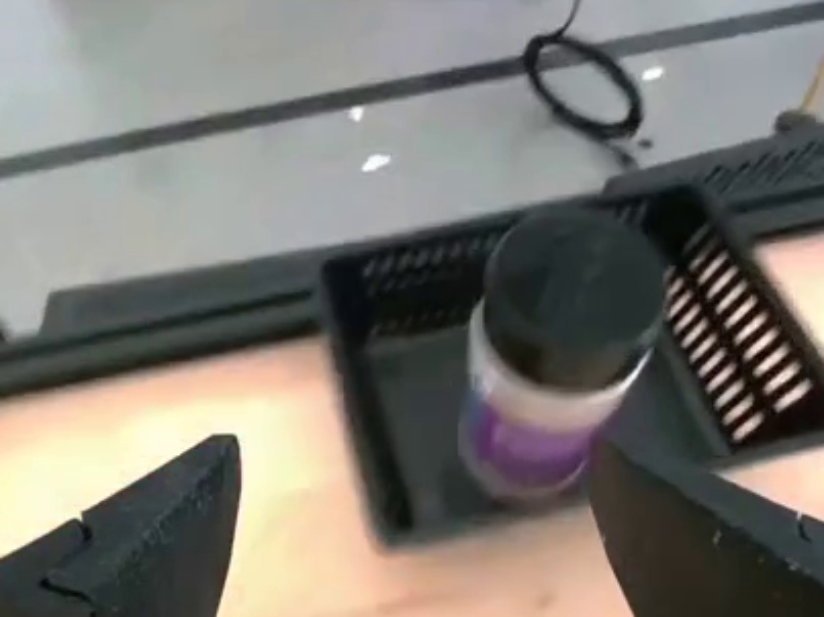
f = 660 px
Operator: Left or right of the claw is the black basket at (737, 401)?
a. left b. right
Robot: b
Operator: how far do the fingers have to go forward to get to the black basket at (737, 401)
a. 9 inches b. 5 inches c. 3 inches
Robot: b
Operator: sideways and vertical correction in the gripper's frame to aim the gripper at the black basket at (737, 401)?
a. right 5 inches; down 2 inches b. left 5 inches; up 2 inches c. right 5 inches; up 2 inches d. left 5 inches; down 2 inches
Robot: a
